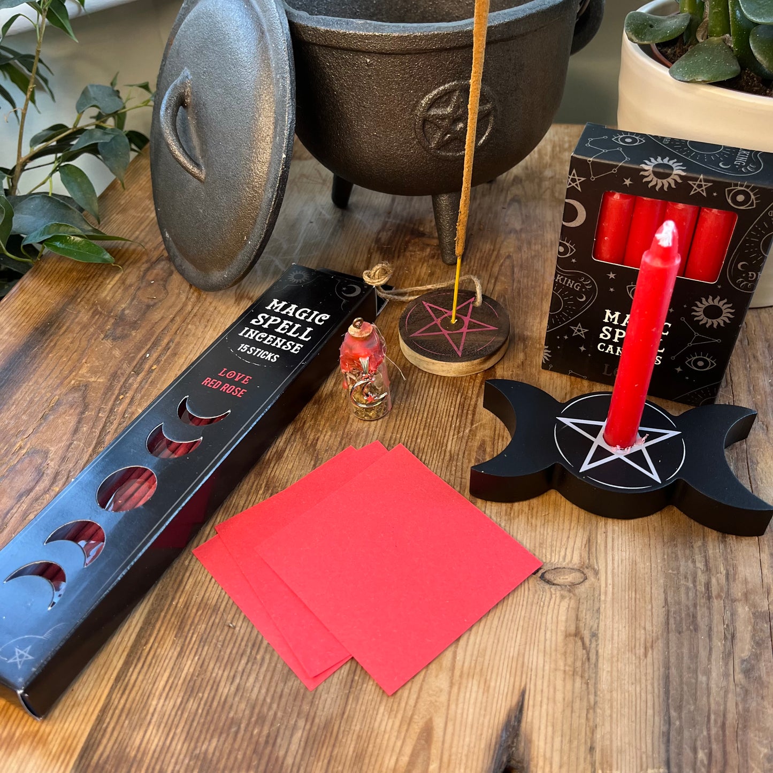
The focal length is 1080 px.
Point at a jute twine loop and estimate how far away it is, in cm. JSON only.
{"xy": [412, 292], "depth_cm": 53.6}
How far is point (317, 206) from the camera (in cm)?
60.2
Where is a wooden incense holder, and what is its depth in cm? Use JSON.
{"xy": [455, 338], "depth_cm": 49.6}
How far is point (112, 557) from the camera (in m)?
0.404
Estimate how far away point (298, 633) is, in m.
0.404
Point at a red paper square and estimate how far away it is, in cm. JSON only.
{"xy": [397, 564], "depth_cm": 42.2}
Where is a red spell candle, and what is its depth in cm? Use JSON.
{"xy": [642, 338], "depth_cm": 39.8}
